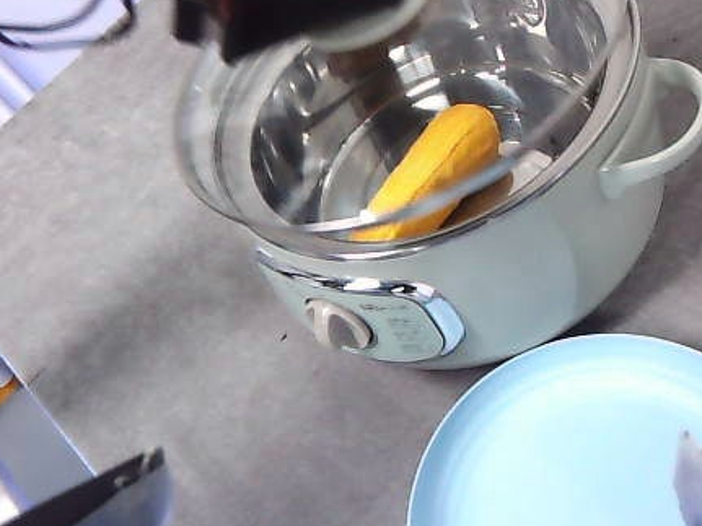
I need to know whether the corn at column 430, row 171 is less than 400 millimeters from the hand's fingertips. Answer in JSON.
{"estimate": true}
